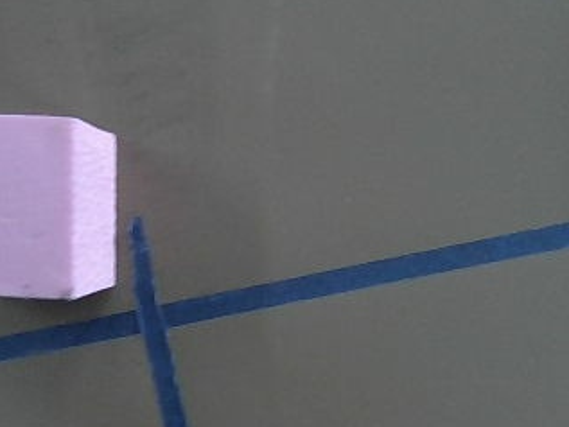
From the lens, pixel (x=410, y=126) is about 13.2 inches away.
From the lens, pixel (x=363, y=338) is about 13.1 inches away.
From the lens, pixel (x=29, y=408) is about 13.2 inches away.
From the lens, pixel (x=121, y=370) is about 13.2 inches away.
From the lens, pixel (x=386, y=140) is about 13.2 inches away.
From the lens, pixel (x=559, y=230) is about 13.1 inches away.
